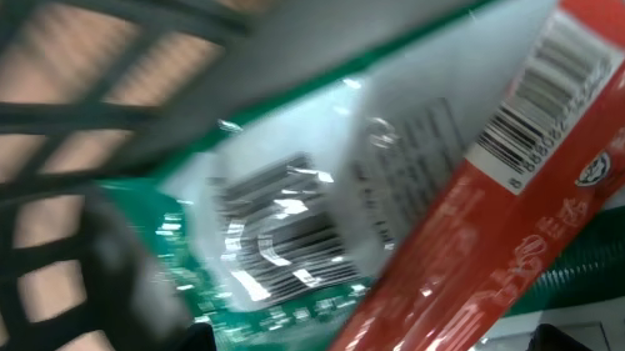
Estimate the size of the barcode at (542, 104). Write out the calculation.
True size ~ 3.3 cm
Edges: (494, 178), (591, 31)
Size in the image = sqrt((591 - 494)**2 + (178 - 31)**2) = 176 px
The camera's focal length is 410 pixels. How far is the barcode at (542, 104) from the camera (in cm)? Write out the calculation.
Depth = focal length * true size / size in the image = 410 * 3.3 / 176 = 7.7 cm
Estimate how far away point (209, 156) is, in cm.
11.0
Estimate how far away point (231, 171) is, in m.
0.109
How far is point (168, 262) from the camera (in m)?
0.127
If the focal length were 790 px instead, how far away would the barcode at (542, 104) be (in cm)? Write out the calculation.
Depth = focal length * true size / size in the image = 790 * 3.3 / 176 = 14.8 cm
